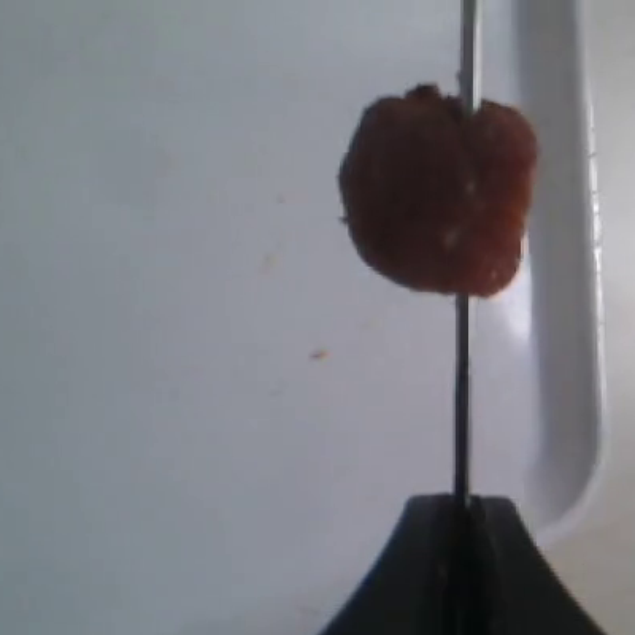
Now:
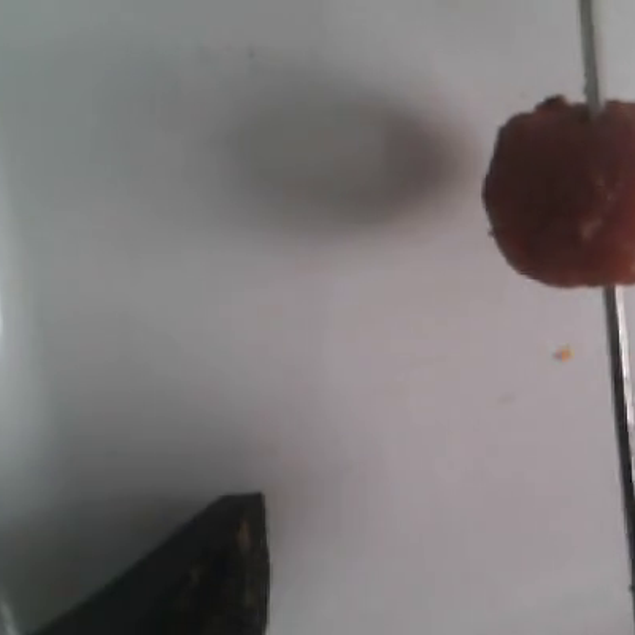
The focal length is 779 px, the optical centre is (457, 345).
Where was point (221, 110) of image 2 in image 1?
[5, 196]
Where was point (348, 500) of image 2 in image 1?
[145, 486]
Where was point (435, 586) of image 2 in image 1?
[231, 551]
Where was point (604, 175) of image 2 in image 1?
moved
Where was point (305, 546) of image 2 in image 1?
[112, 526]
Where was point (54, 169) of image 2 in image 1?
out of view
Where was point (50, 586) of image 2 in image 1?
out of view
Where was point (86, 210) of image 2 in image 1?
out of view
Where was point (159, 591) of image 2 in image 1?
on the gripper
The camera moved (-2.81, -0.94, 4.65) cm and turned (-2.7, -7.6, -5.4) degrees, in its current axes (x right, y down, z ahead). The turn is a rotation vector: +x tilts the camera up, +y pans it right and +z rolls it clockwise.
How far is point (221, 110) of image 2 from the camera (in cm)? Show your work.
In image 1: (5, 196)
Lens distortion: small
Corrected for the turn = (5, 196) rotated by (2.7, 7.6, 5.4) degrees = (146, 133)
Disparity in x = 146 − 221 = -75 px
Pixels from centre = 146 − 457 = -311 px
Depth = (focal length × move right − pixels from centre × move ahead) ÷ disparity = (779 × (-2.81) − (-311) × 4.65) ÷ (-75) = (-2188.99 − (-1446.15)) ÷ (-75) = -742.84 ÷ (-75) = 9.9 cm
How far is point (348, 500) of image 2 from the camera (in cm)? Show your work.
In image 1: (145, 486)
Lens distortion: small
Corrected for the turn = (145, 486) rotated by (2.7, 7.6, 5.4) degrees = (252, 419)
Disparity in x = 252 − 348 = -96 px
Pixels from centre = 252 − 457 = -205 px
Depth = (focal length × move right − pixels from centre × move ahead) ÷ disparity = (779 × (-2.81) − (-205) × 4.65) ÷ (-96) = (-2188.99 − (-953.25)) ÷ (-96) = -1235.74 ÷ (-96) = 12.9 cm
